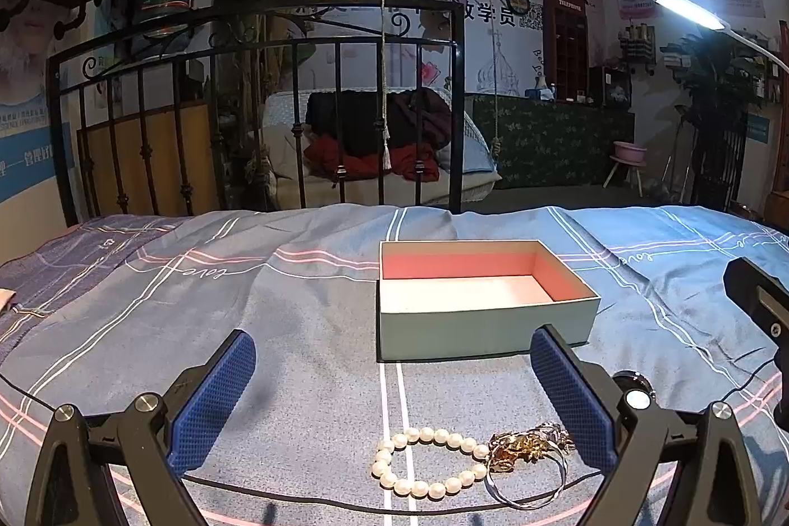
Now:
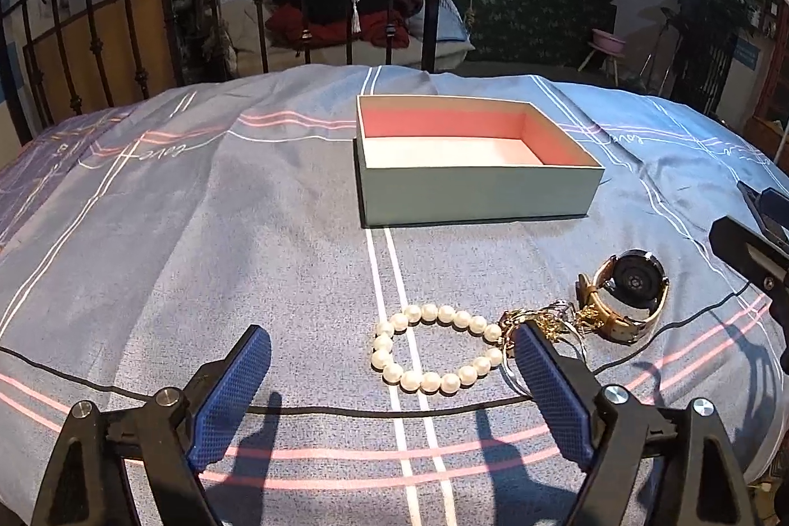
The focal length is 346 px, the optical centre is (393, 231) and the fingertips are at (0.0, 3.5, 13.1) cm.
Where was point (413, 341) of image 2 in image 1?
[410, 457]
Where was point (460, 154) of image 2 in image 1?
[471, 296]
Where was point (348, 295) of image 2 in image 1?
[358, 417]
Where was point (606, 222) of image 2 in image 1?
[606, 346]
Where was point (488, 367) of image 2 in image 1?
[472, 480]
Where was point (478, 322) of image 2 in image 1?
[469, 443]
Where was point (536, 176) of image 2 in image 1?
[537, 313]
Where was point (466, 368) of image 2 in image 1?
[452, 479]
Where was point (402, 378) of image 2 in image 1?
[396, 484]
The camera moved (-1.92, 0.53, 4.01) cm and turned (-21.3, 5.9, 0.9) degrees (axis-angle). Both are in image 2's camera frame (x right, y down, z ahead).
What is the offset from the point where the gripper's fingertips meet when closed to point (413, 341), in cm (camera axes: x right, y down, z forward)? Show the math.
Same point in image 1: (410, 457)
Lens distortion: too large to triangulate
Estimated depth ≈ 17.7 cm
Right of the camera ≈ 1.0 cm
Down from the camera ≈ 5.8 cm
From the fingertips = (right, down, depth) - fingertips = (1.0, 5.8, 17.7) - (0.0, 3.5, 13.1) = (1.0, 2.3, 4.6) cm
Between the fingers? no
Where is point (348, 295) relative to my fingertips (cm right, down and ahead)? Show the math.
Same point in image 1: (358, 417)
Lens distortion: too large to triangulate
Estimated depth ≈ 19.8 cm
Right of the camera = (x - centre x) * depth / focal length = (348 - 393) * 19.8 / 346 = -2.6 cm
Down from the camera = (y - centre y) * depth / focal length = (295 - 231) * 19.8 / 346 = 3.7 cm
From the fingertips = (right, down, depth) - fingertips = (-2.6, 3.7, 19.8) - (0.0, 3.5, 13.1) = (-2.6, 0.2, 6.7) cm
Between the fingers? no
